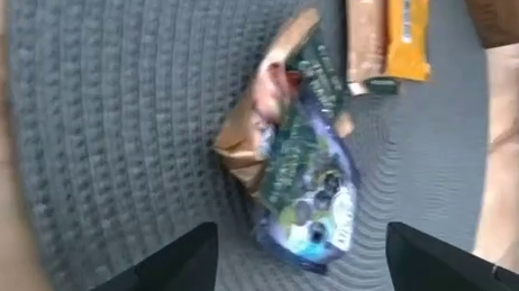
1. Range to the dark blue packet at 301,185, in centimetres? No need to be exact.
I'd estimate 14 centimetres.
